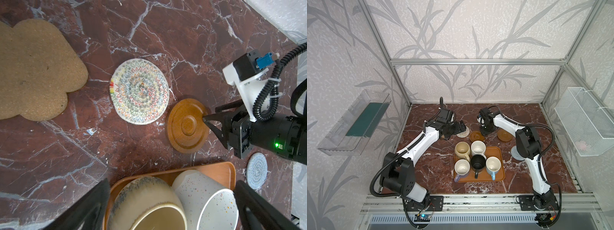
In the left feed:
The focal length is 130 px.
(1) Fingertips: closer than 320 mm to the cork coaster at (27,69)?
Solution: yes
